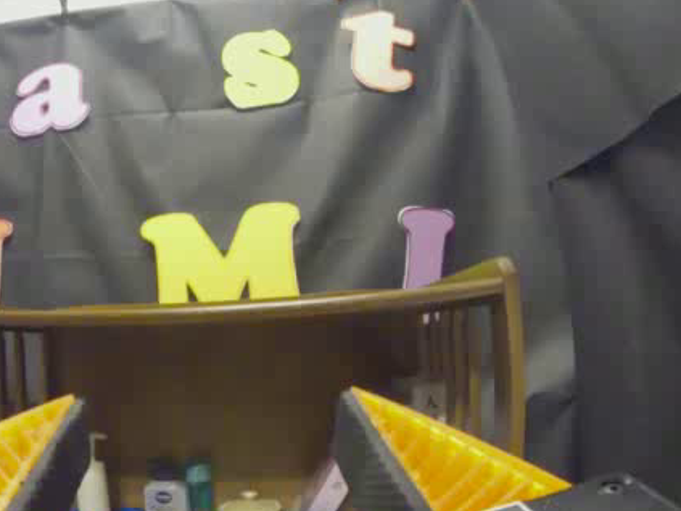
Checking: how far is the spot at pixel (420, 132) from my camera right now? Report lengths in millimetres.
Answer: 1167 mm
What is the distance between the camera and the spot at pixel (474, 168)? Report lengths in millimetres.
Answer: 1181 mm
How far off is the spot at pixel (203, 284) from whoever took this picture? Report lengths in millimetres.
Answer: 997 mm
the depth at the spot at pixel (49, 303)? Report lengths in millimetres.
Answer: 943 mm
Less than 400 mm between the lens and the spot at pixel (353, 282)?
Answer: No
